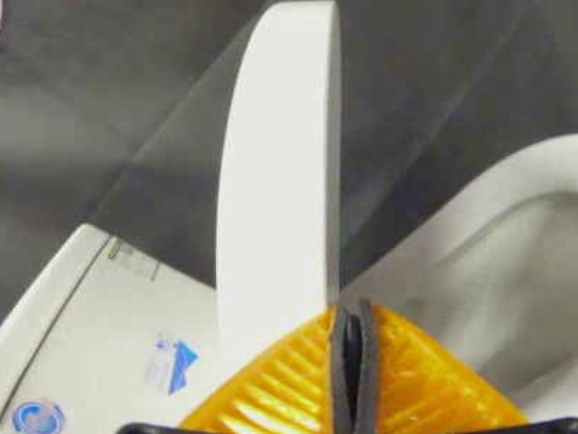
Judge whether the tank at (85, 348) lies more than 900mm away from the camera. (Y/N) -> N.
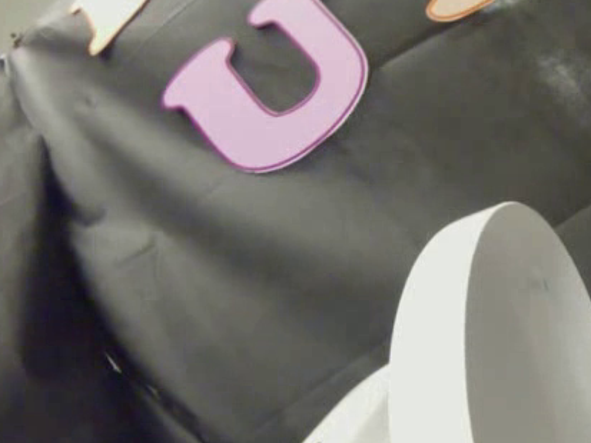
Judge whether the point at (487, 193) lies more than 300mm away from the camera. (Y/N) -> Y.
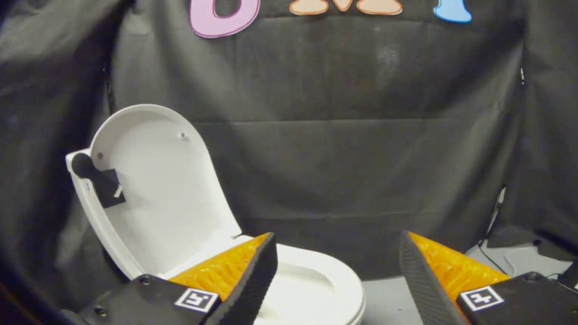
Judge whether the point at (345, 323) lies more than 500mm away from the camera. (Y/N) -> N.
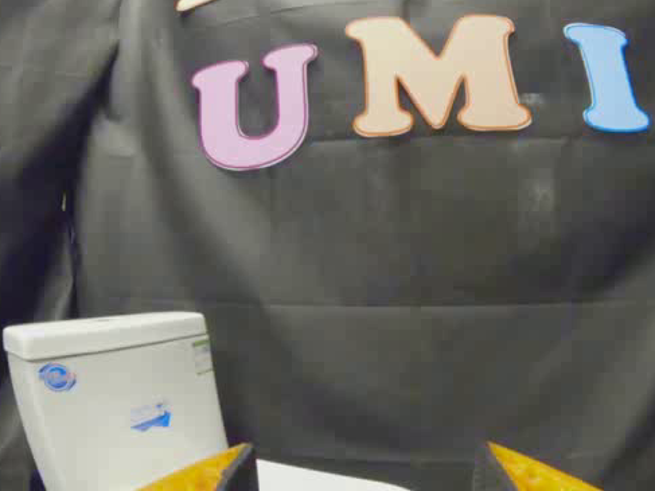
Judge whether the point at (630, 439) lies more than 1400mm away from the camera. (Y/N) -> N.
